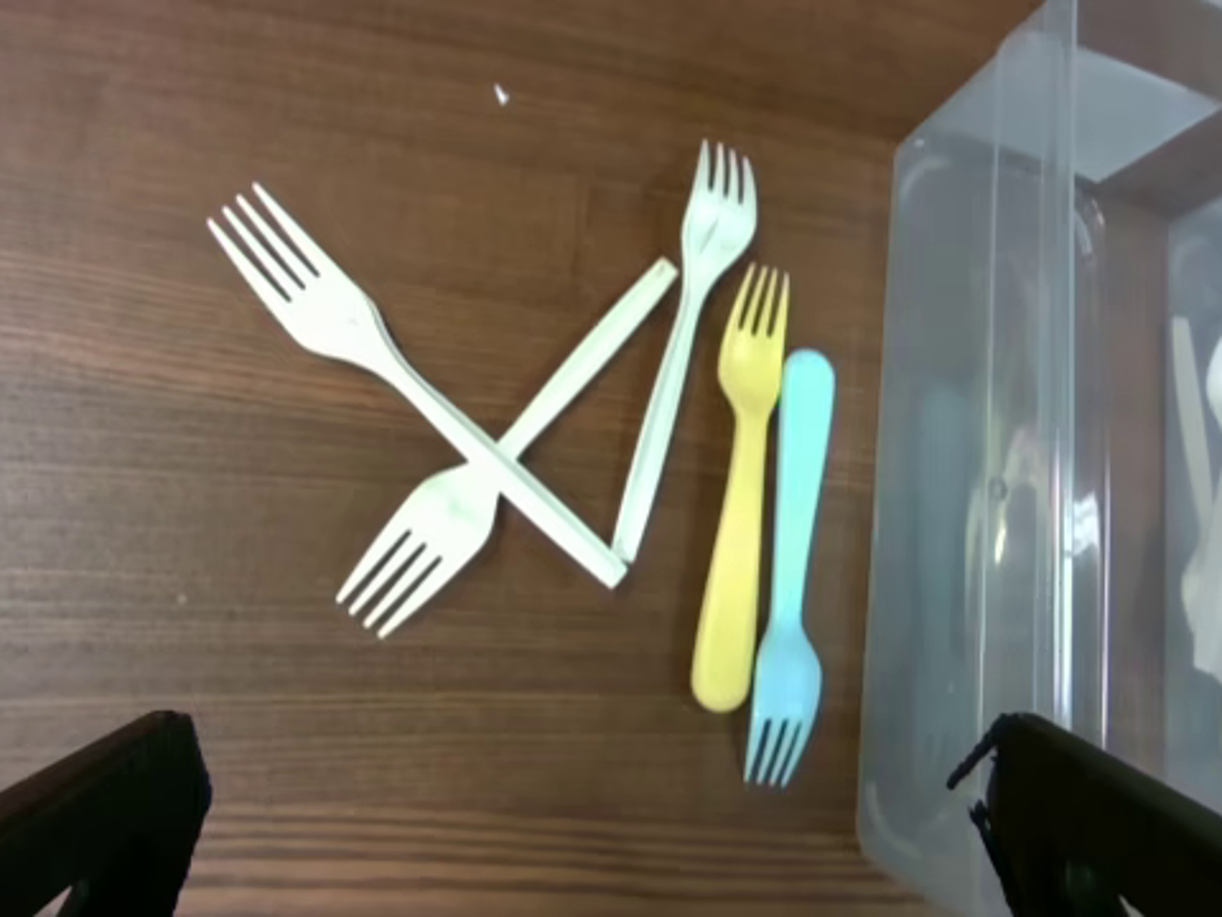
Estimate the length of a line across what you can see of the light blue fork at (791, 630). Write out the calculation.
Real size: about 15.7 cm
Endpoints: (777, 786), (818, 355)
Size in the image = sqrt((818 - 777)^2 + (786 - 355)^2) = 433 px
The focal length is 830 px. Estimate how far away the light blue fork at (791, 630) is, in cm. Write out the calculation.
Depth = focal length * real size / size in the image = 830 * 15.7 / 433 = 30.1 cm
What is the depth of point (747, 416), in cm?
30.1
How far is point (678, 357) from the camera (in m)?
0.300
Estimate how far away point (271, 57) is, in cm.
28.0
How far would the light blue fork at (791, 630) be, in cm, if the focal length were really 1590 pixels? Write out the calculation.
Depth = focal length * real size / size in the image = 1590 * 15.7 / 433 = 57.7 cm
